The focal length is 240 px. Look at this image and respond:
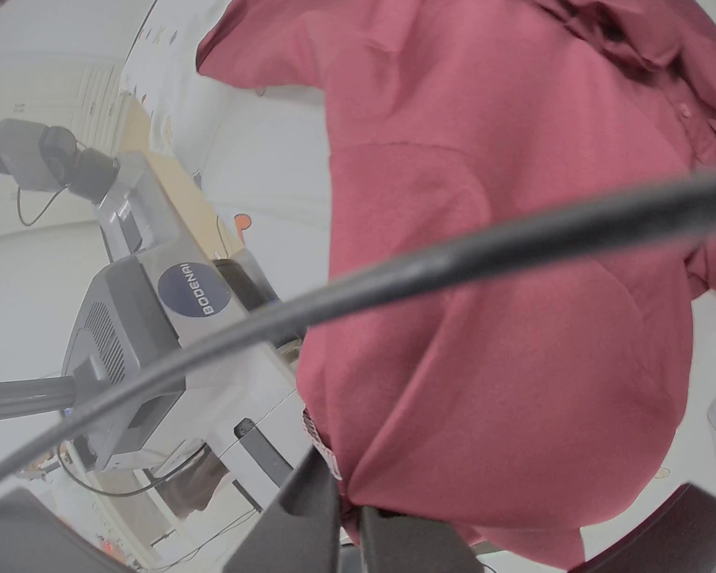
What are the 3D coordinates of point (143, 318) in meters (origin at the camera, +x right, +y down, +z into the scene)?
(-0.195, 0.027, 0.174)

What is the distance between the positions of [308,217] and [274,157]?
0.080 m

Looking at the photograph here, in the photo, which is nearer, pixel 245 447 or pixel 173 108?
pixel 245 447

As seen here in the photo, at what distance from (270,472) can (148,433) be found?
0.136 m

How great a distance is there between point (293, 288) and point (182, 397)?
15.2 cm

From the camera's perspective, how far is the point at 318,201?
0.701ft

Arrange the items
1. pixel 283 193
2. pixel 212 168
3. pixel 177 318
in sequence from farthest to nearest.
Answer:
pixel 212 168, pixel 283 193, pixel 177 318

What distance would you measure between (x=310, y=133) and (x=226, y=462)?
0.355 m

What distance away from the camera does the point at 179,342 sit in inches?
7.11

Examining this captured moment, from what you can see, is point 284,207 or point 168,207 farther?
point 168,207

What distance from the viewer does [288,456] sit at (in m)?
0.197

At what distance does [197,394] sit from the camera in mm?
187

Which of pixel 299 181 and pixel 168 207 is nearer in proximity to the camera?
pixel 299 181

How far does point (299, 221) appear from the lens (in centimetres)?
22.9

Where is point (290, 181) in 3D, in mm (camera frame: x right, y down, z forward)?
(-65, -104, 225)

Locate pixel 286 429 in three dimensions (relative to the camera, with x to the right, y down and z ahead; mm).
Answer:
(-67, 135, 204)

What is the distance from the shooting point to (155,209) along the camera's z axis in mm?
286

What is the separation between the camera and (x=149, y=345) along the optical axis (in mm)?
164

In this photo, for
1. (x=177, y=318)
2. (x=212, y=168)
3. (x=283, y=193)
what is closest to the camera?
(x=177, y=318)

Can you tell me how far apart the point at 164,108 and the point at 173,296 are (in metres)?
0.412

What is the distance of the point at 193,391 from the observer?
18.2 cm

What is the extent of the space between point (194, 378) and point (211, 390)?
22mm

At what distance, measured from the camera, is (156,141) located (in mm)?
364
